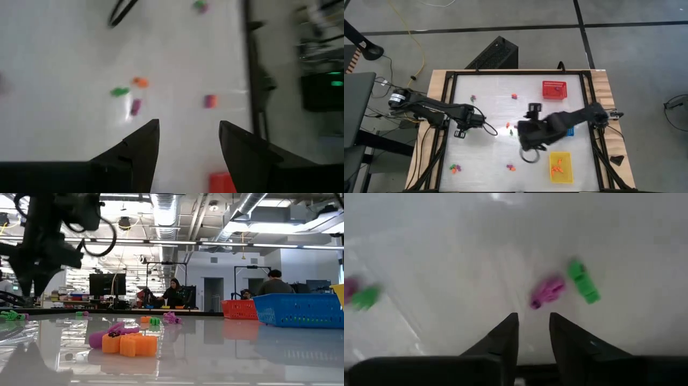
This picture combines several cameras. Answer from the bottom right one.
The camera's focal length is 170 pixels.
The TCP must translate sideways to align with the pink trinket @ (547, 291), by 1.2 centimeters right.
Seen from the hand camera, aiming at the pink trinket @ (547, 291) calls for a shift up.
To line the gripper up with the green trinket @ (583, 281), it should move 3.6 centimeters right and 2.1 centimeters up.
The forward offset of the pink trinket @ (547, 291) from the gripper's fingertips along the gripper's axis is 2.5 centimeters.
